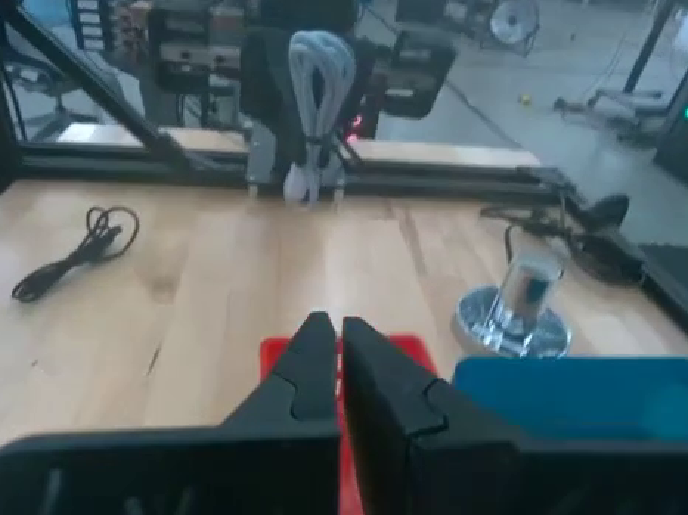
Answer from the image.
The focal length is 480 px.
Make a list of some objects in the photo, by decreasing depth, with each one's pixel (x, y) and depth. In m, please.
- black cable bundle: [592, 251]; 0.528 m
- black cable bundle: [92, 250]; 0.456 m
- shiny metal cylinder: [514, 319]; 0.402 m

